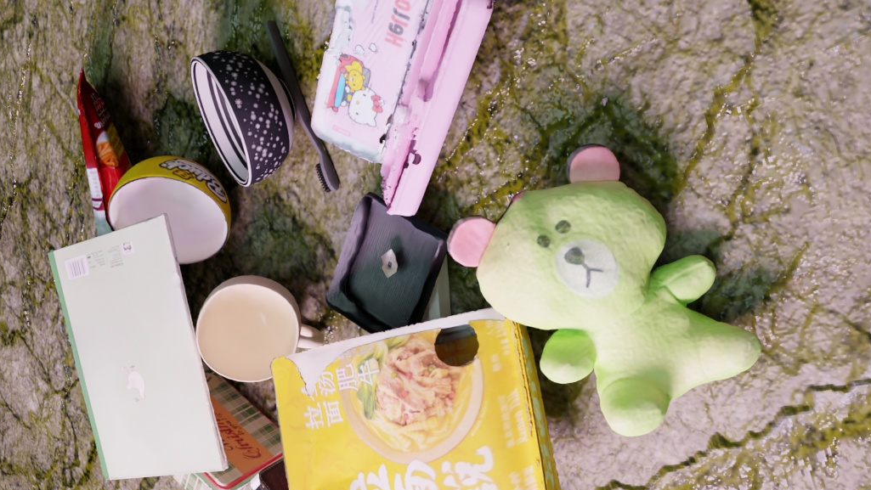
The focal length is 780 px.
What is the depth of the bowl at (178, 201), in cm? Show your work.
Edge pixels: (118, 180), (227, 238)
Physical span ≈ 12.6 cm
Span in the image = sqrt((227 - 118)^2 + (238 - 180)^2) = 123 px
Depth = focal length * physical span / span in the image = 780 * 12.6 / 123 = 79.9 cm
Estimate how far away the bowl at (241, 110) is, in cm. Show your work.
Edge pixels: (216, 50), (270, 175)
Physical span ≈ 12.4 cm
Span in the image = sqrt((270 - 216)^2 + (175 - 50)^2) = 136 px
Depth = focal length * physical span / span in the image = 780 * 12.4 / 136 = 71.1 cm
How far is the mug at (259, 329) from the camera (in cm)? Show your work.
Edge pixels: (202, 359), (294, 298)
Physical span ≈ 10.9 cm
Span in the image = sqrt((294 - 202)^2 + (359 - 298)^2) = 110 px
Depth = focal length * physical span / span in the image = 780 * 10.9 / 110 = 77.3 cm
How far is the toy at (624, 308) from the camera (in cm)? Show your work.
Edge pixels: (574, 150), (746, 370)
Physical span ≈ 20.3 cm
Span in the image = sqrt((746 - 574)^2 + (370 - 150)^2) = 279 px
Depth = focal length * physical span / span in the image = 780 * 20.3 / 279 = 56.8 cm
